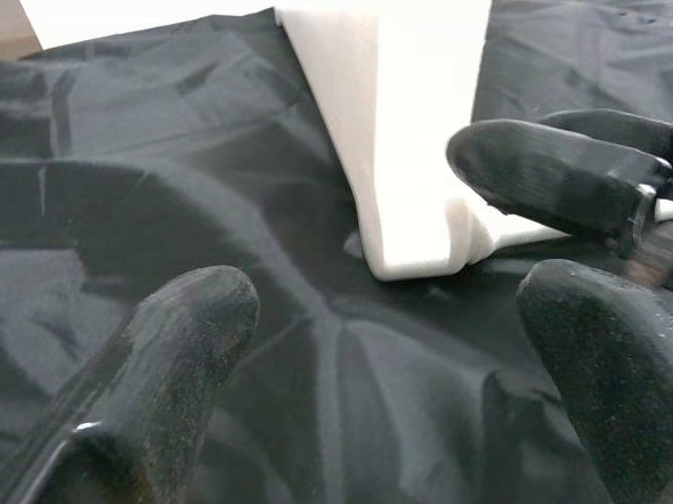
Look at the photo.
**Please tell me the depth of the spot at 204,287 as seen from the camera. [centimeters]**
approx. 8.5 cm

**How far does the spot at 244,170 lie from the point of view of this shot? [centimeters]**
approx. 29.2 cm

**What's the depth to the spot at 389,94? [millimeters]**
approx. 164 mm

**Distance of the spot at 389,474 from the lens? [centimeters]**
approx. 14.6 cm

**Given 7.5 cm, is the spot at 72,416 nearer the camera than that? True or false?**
true

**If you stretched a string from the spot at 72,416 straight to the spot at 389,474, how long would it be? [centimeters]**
approx. 11.5 cm

